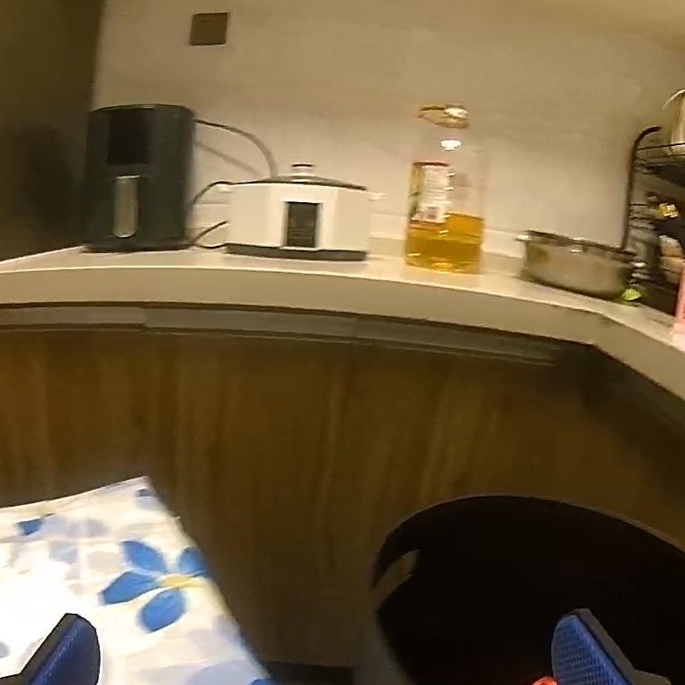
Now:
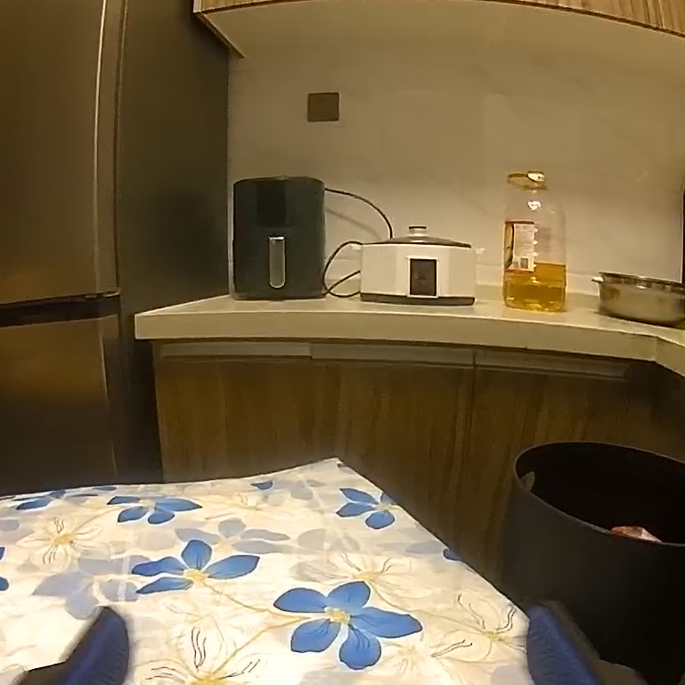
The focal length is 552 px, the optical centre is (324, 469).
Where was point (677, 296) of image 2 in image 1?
[618, 264]
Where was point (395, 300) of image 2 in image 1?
[267, 253]
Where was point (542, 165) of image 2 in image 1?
[467, 102]
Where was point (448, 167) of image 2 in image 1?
[350, 99]
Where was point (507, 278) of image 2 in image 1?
[410, 230]
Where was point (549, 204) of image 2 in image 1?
[469, 145]
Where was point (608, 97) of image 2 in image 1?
[552, 36]
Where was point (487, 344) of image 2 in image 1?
[372, 312]
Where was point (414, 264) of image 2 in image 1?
[292, 208]
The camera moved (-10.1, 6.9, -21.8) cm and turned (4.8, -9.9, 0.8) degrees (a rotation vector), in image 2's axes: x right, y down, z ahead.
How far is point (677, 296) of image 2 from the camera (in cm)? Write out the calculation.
Match in image 1: (618, 264)
Lens distortion: too large to triangulate
Estimated depth ~ 107.8 cm
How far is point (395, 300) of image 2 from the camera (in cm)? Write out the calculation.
Match in image 1: (267, 253)
Lens distortion: too large to triangulate
Estimated depth ~ 113.9 cm
